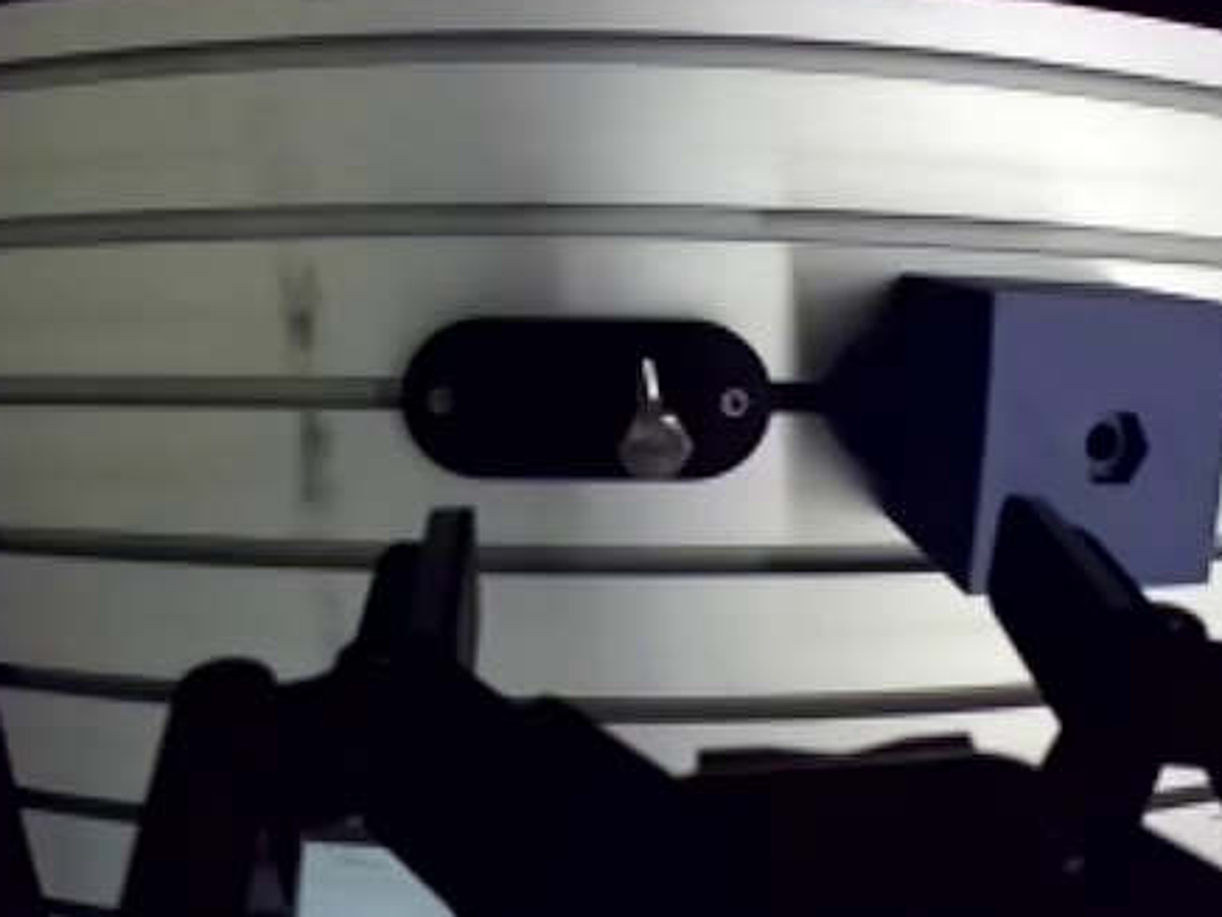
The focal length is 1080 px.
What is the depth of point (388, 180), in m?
0.300
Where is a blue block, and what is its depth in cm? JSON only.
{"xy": [1063, 422], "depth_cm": 23.9}
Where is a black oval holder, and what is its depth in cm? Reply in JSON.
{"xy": [584, 399], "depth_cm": 29.6}
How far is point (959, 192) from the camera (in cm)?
29.7
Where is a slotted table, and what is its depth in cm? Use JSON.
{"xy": [489, 152], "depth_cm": 29.8}
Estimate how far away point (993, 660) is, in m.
0.326
